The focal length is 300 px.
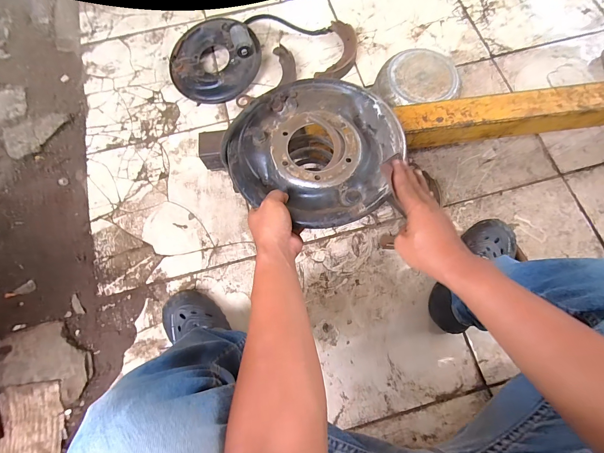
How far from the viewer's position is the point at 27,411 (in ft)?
2.04

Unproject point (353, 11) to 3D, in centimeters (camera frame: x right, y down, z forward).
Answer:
(16.2, -67.3, 93.3)

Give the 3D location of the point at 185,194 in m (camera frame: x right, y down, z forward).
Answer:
(-0.304, -0.083, 0.784)

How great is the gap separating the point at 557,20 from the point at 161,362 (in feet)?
4.43

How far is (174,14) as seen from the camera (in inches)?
37.35

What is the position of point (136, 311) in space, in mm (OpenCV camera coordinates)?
(-387, 198, 709)

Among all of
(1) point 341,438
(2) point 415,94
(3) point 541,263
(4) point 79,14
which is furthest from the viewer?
(4) point 79,14

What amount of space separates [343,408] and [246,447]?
1.522 feet

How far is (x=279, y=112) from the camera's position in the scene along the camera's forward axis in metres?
0.50

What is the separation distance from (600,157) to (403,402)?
2.653ft

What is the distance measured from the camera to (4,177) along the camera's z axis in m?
0.79

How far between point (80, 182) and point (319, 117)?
2.275 feet

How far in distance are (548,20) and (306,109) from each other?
948 mm

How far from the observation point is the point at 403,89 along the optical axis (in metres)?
0.71

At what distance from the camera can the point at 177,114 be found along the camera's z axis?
0.85 m

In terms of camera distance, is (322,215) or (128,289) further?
(128,289)

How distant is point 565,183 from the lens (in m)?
0.77

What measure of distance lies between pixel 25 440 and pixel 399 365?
77.9 centimetres

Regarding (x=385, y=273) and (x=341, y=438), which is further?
(x=385, y=273)

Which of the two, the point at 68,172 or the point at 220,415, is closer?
the point at 220,415

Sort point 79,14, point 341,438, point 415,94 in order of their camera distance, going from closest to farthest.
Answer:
1. point 341,438
2. point 415,94
3. point 79,14

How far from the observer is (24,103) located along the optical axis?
2.761 feet

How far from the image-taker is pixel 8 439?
24.12 inches
